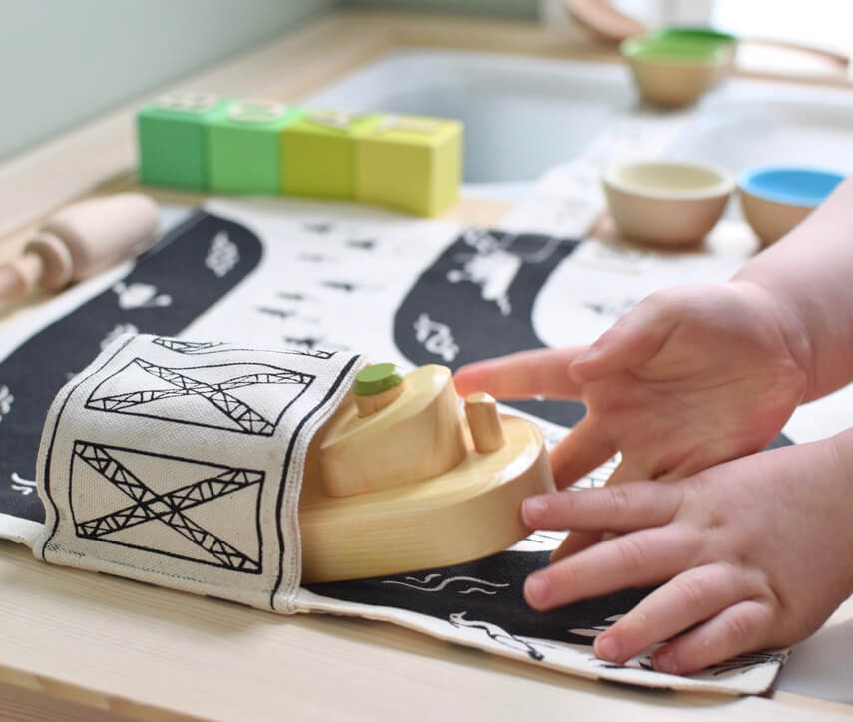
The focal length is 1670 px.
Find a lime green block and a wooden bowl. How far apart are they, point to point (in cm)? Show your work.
Lime green block: at (409, 164), depth ~ 80.8 cm
Wooden bowl: at (666, 200), depth ~ 76.9 cm
Gap in the image plane ~ 12.1 cm
Depth gap = 80.8 - 76.9 = 3.9 cm
Distance = sqrt(gap in the image plane**2 + depth gap**2) = sqrt(12.1**2 + 3.9**2) = 12.7 cm
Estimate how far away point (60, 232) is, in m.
0.725
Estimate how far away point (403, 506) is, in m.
0.532
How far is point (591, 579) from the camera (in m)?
0.528
